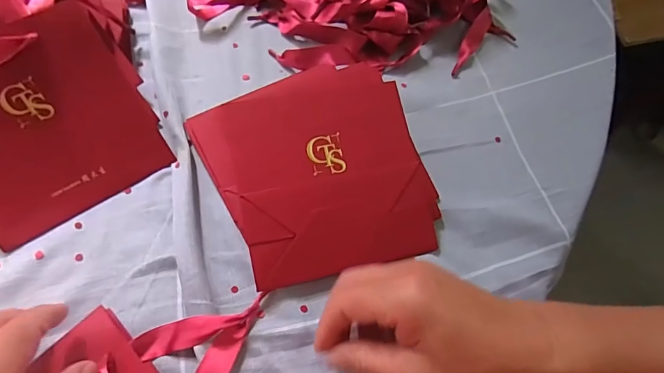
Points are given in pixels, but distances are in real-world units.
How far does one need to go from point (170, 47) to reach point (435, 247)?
0.31 meters

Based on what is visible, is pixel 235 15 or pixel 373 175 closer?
pixel 373 175

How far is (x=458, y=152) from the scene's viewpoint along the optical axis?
366 mm

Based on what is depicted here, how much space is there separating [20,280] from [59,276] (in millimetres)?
27

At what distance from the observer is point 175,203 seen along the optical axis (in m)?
0.32

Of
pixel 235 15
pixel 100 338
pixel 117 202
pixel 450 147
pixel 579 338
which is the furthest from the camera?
pixel 235 15

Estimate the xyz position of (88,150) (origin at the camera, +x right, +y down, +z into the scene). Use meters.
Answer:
(-0.190, -0.028, 0.321)

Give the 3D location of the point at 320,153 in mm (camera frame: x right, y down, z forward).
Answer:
(-9, -25, 310)

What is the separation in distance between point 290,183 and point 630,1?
3.941 feet

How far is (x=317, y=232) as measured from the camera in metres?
0.29

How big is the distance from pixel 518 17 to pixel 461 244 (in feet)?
0.91

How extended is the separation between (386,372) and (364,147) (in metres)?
0.16

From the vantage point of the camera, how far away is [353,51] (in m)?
0.41

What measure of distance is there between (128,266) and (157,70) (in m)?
0.18

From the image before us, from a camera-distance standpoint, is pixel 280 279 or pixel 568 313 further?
pixel 280 279

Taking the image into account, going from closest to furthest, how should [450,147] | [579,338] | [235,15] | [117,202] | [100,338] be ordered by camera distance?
[579,338], [100,338], [117,202], [450,147], [235,15]

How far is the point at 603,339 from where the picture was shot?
0.736 feet

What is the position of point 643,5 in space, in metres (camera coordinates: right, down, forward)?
(0.773, -0.450, 1.022)

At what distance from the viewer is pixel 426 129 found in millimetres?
381

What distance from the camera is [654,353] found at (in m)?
0.22

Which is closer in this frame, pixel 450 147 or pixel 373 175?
pixel 373 175

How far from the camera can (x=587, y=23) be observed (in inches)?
17.75

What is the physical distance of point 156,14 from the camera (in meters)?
0.42
